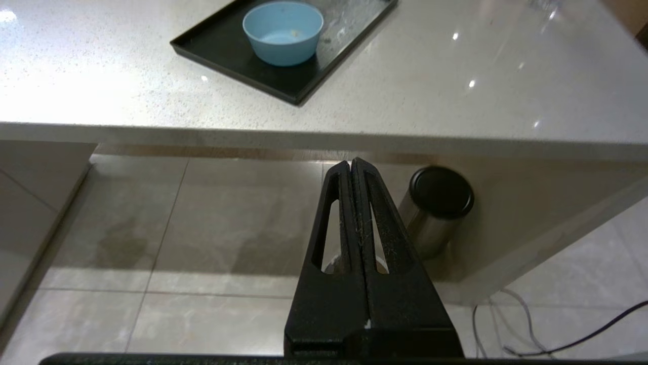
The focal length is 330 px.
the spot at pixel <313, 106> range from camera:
0.47 meters
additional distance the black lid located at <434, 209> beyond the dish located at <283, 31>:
0.44 meters
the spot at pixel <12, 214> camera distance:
1.01 meters
